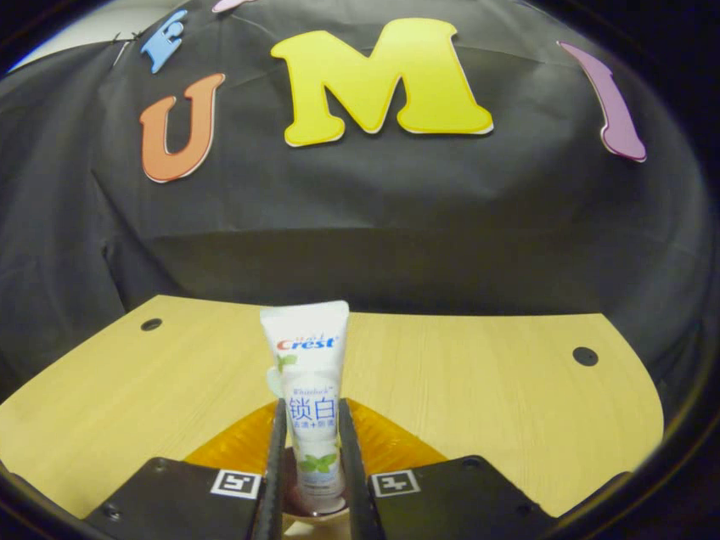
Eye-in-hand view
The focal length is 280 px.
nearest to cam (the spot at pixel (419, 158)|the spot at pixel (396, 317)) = spot at pixel (419, 158)
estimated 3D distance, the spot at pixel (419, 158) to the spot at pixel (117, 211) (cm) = 89.2
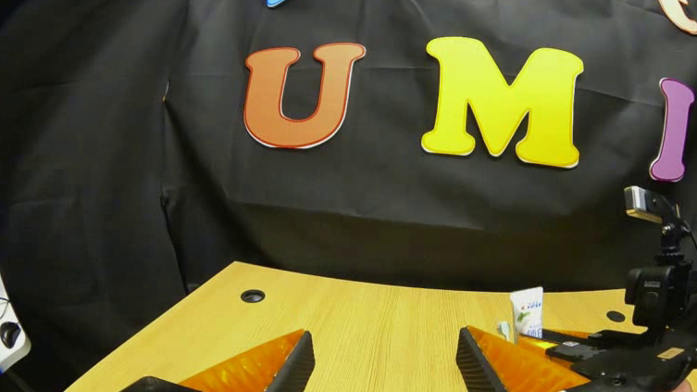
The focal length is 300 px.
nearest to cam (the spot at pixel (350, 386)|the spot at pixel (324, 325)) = spot at pixel (350, 386)
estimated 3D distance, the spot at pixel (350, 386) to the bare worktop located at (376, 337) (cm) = 12.7
